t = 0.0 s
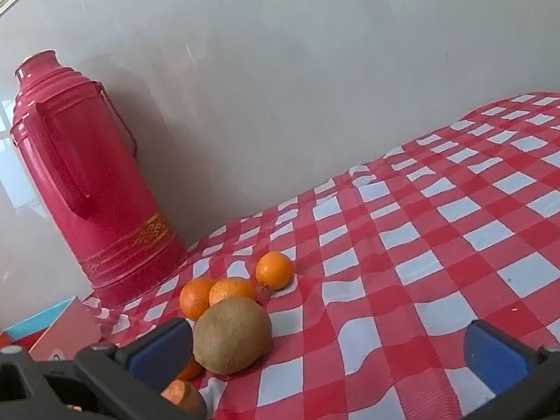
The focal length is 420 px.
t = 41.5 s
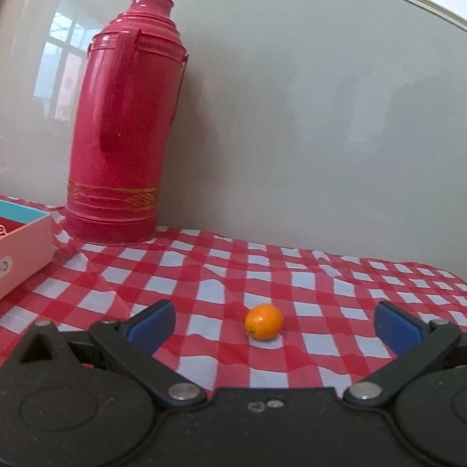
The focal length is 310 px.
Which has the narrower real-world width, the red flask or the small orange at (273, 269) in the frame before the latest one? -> small orange
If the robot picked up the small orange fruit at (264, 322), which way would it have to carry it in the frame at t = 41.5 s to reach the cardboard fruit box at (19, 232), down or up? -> up
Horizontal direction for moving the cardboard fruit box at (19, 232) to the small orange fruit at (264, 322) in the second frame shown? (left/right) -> right
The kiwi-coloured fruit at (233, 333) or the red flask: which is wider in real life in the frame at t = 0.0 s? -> red flask
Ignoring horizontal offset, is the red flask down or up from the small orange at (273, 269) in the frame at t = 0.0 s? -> up
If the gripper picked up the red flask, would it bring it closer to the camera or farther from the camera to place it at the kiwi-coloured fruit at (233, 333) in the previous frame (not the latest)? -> closer
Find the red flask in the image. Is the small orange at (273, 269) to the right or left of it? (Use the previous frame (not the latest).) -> right
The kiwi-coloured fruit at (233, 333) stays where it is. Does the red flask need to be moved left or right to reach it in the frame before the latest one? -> right
